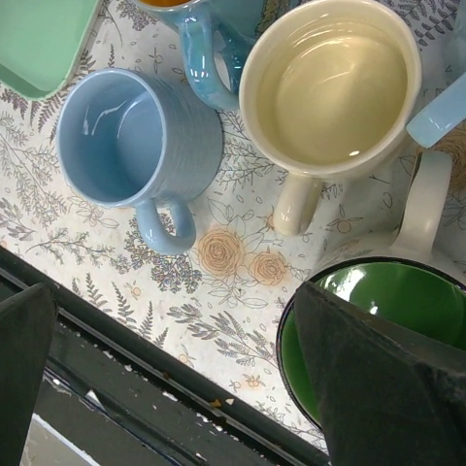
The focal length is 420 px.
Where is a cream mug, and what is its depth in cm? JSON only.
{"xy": [330, 82], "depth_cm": 28.9}
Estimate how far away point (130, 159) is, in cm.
36.4
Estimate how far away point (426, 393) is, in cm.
7.0
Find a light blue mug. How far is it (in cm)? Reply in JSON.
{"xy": [139, 130], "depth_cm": 35.8}
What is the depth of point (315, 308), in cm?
12.6
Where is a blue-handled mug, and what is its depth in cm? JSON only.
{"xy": [218, 24], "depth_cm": 23.4}
